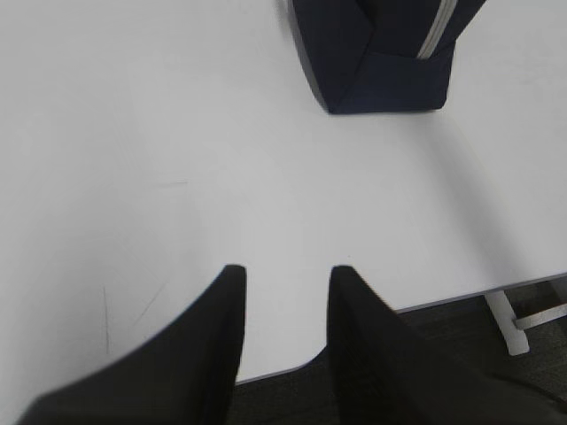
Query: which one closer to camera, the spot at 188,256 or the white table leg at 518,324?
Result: The spot at 188,256
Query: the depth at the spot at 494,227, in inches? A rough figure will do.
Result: 16 in
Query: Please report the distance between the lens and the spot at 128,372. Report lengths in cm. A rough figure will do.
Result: 7 cm
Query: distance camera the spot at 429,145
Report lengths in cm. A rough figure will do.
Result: 45 cm
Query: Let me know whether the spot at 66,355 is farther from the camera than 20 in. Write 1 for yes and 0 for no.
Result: 0
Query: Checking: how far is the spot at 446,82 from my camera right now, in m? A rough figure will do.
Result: 0.46 m
